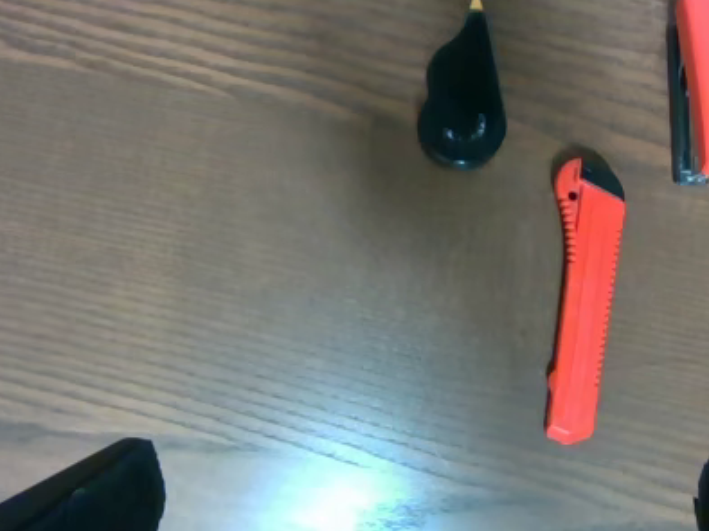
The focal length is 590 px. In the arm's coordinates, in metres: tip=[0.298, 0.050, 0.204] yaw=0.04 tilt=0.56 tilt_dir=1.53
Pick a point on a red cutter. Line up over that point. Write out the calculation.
Red cutter: at (587, 186)
Where the gripper would land: (404, 372)
Offset right in the picture ≈ 0.095 m
Offset up in the picture ≈ 0.097 m
Picture right, in the arm's axes = (cos(yaw), sin(yaw)) = (cos(0.04), sin(0.04)) = (0.999, 0.040)
Picture up, in the arm's axes = (-sin(yaw), cos(yaw)) = (-0.040, 0.999)
Move = offset right · picture right + offset up · picture up = 0.095 · (0.999, 0.040) + 0.097 · (-0.040, 0.999) = (0.091, 0.101) m
Goal = tip + move = (0.298, 0.050) + (0.091, 0.101) = (0.389, 0.151) m
Distance to move = √(0.091² + 0.101²) = 0.136 m
Lined up before moving (within 0.02 m)? 0.136 ≥ 0.02, so no
